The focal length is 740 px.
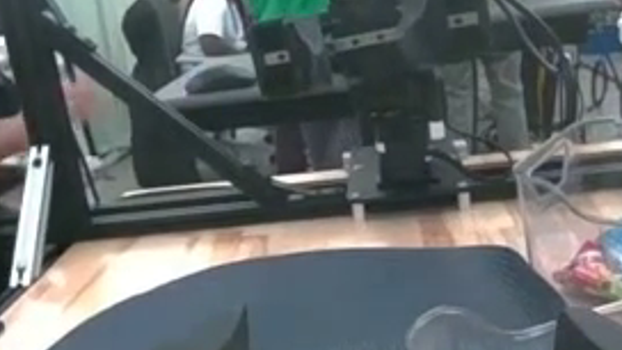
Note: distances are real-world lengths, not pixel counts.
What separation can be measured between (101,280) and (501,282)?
363 millimetres

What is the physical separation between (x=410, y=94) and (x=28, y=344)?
41.3cm

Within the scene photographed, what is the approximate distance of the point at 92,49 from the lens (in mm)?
747

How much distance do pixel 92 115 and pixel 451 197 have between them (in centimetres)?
38.4

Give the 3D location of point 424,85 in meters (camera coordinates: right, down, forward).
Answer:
(0.112, -0.087, 0.729)

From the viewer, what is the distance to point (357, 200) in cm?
75.4

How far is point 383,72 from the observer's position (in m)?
0.604

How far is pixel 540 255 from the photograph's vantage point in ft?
1.715

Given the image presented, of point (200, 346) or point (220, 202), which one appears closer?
point (200, 346)

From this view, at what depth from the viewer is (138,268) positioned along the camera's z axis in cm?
70.1

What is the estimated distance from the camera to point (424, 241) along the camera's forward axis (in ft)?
2.191

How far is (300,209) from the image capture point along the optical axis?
0.779 metres

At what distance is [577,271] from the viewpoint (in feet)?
1.703

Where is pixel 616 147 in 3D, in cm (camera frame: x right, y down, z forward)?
(34.0, -3.0, 81.1)

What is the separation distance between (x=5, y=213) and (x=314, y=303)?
0.448 m

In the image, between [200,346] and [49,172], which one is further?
[49,172]

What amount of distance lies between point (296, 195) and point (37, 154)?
0.880 ft

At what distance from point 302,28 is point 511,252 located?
0.242 metres

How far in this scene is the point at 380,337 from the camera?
50.3cm

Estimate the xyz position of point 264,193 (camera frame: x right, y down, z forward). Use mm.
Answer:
(-48, 20, 782)
